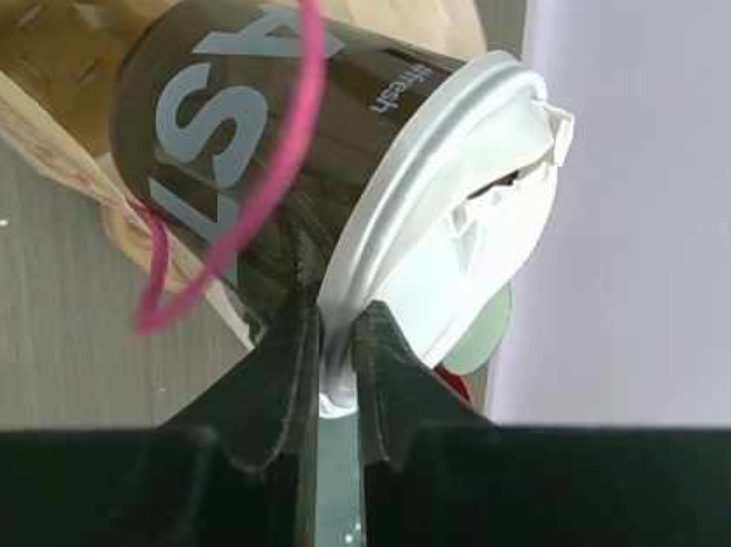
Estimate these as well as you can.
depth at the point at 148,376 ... 50 cm
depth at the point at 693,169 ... 63 cm
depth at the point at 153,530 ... 4 cm
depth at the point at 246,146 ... 15 cm
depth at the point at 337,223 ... 13 cm
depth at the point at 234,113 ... 15 cm
